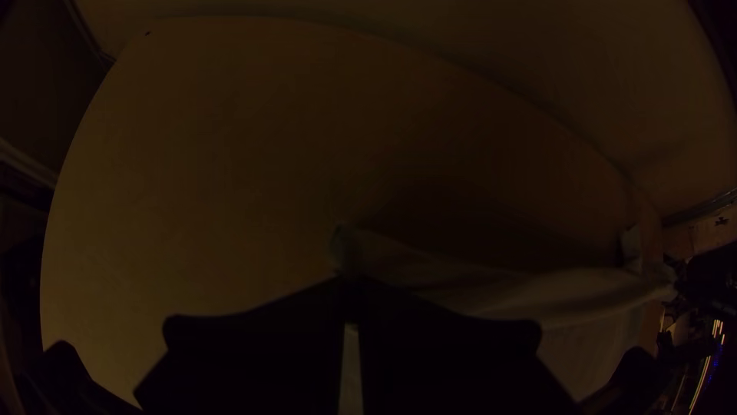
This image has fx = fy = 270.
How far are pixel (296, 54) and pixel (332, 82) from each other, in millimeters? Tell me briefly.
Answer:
Taking depth into account, pixel (296, 54) and pixel (332, 82) are 50 millimeters apart.
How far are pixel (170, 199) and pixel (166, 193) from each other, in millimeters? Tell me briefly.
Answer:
Taking depth into account, pixel (170, 199) and pixel (166, 193) are 7 millimeters apart.
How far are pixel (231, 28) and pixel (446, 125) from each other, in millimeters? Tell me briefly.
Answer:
Taking depth into account, pixel (231, 28) and pixel (446, 125) are 244 millimeters apart.
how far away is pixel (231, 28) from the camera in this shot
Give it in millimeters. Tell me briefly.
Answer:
From where the picture was taken, pixel (231, 28) is about 212 millimeters away.
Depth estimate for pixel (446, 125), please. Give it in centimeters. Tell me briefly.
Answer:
In this image, the depth of pixel (446, 125) is roughly 22.1 centimeters.
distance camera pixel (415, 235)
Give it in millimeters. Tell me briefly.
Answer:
The z-distance from the camera to pixel (415, 235) is 188 millimeters.
